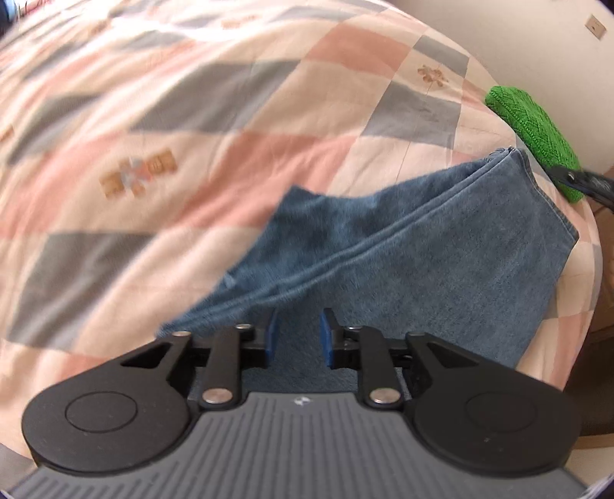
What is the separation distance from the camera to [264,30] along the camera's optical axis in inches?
13.86

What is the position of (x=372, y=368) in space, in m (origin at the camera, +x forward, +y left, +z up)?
(0.075, -0.018, -0.032)

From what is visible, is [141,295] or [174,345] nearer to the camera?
[174,345]

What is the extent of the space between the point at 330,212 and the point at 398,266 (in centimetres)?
7.3

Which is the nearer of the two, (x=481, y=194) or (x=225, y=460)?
(x=225, y=460)

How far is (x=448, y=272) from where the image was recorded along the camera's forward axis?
0.245 meters

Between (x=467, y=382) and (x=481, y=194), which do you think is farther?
(x=481, y=194)

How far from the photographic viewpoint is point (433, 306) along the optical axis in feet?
0.763

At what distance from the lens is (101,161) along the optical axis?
0.244m

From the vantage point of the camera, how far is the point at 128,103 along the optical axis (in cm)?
27.9

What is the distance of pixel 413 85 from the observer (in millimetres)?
378

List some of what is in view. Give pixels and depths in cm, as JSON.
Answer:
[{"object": "folded jeans", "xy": [422, 250], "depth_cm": 24.4}, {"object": "checked bedspread", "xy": [192, 115], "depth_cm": 28.4}, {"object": "green knit sweater", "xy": [533, 131], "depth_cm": 39.3}]

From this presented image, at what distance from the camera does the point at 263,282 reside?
0.216 metres

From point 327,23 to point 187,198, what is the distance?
0.364 meters

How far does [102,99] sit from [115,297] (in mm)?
284

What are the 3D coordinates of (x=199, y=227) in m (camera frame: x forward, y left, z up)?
(0.243, 0.093, 0.023)

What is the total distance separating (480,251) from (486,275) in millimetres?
24

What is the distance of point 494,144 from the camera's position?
373 mm
